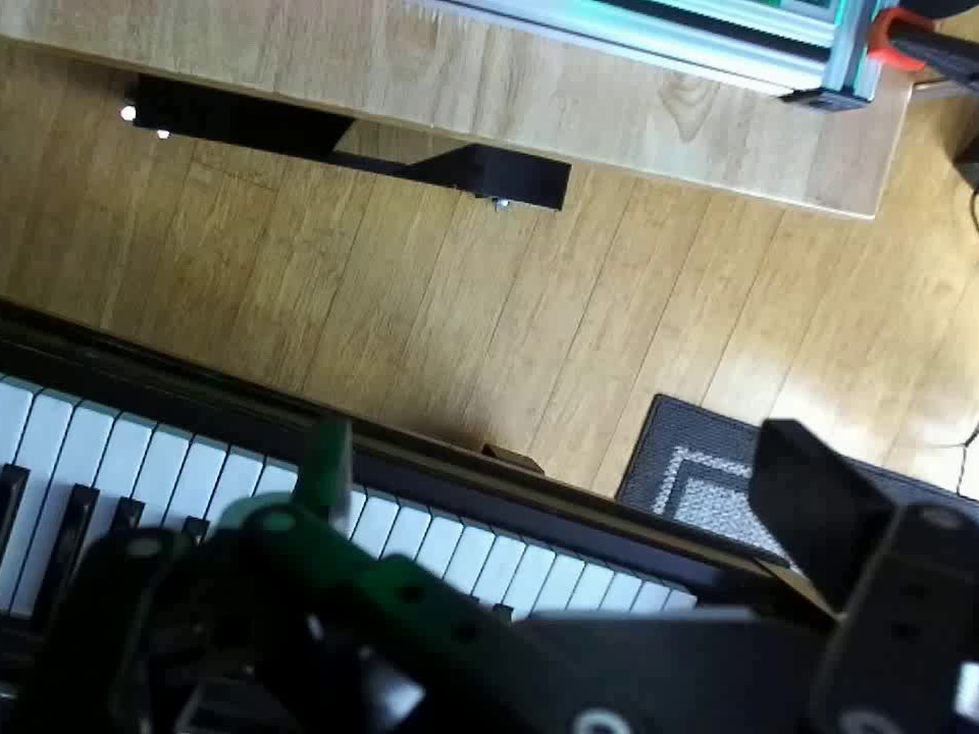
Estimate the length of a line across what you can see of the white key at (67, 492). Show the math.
True size ≈ 14.7 cm
Opposite edges: (26, 615), (97, 405)
Size in pixels = sqrt((97 - 26)^2 + (615 - 405)^2) = 222 px
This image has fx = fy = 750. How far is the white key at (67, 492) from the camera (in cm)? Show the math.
Depth = focal length * true size / size in pixels = 750 * 14.7 / 222 = 49.7 cm
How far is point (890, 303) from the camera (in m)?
1.316
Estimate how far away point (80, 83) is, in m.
1.132
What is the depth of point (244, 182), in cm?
117.4
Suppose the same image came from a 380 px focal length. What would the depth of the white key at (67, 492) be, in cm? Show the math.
Depth = focal length * true size / size in pixels = 380 * 14.7 / 222 = 25.2 cm
